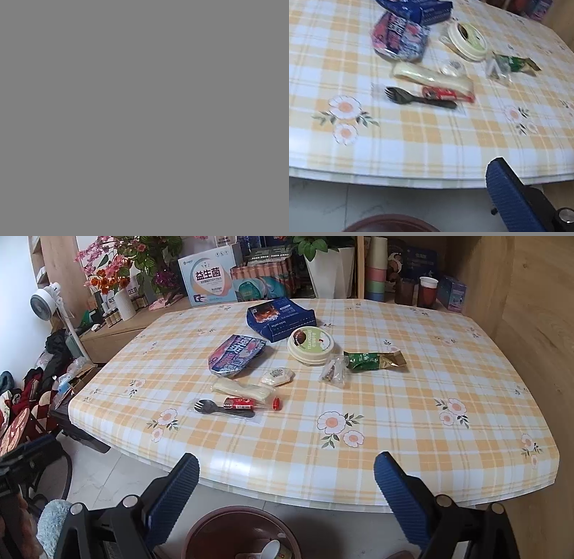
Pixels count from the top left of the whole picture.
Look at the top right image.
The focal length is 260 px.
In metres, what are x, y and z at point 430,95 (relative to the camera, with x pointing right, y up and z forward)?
(-0.002, 0.028, 0.361)

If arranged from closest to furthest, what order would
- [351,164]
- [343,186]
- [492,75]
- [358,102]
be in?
1. [351,164]
2. [358,102]
3. [492,75]
4. [343,186]

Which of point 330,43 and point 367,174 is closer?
point 367,174

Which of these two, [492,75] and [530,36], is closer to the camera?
[492,75]

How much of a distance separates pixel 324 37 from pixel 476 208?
0.740m

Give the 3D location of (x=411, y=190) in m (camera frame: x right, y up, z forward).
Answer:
(-0.058, -0.239, 0.824)

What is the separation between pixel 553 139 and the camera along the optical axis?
0.424 m

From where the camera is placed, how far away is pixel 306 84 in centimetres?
30.0

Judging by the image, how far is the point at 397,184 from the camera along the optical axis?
29.8cm

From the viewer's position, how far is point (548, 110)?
0.480 m

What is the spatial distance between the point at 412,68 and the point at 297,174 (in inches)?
8.38

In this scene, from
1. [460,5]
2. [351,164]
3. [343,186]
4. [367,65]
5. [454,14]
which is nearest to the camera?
[351,164]

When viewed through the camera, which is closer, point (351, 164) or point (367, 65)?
point (351, 164)

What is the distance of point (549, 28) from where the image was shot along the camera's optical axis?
3.085 feet

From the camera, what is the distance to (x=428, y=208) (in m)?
0.805

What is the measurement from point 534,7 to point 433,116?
83.1 centimetres

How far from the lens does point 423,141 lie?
1.038ft

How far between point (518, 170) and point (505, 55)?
0.846 feet

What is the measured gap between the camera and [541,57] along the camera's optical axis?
64.8 cm

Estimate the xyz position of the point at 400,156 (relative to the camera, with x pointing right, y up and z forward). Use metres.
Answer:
(-0.034, -0.045, 0.297)

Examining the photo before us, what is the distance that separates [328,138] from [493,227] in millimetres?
756

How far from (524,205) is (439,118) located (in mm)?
271

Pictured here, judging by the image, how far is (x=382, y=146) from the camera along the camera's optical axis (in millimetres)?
291
